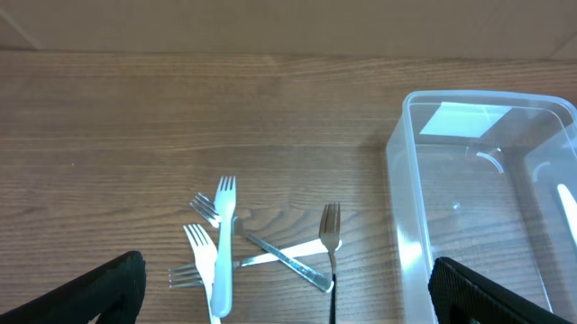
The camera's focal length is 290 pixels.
what in-plane offset gets the end effector aligned with the dark handle at (334, 295) in the wrist cam view
Give it in centimetres. Write numbers in words.
Five centimetres to the right, twenty centimetres down.
Is the fingertip distance to the metal handle at (319, 280) shorter than 10 centimetres? True or false?
False.
Do we move right or left to line up with the metal fork at (329, 232)?
Right.
With 48 centimetres more along my pointing direction, would I still be short of the metal fork at (329, 232)? True or false?
False.
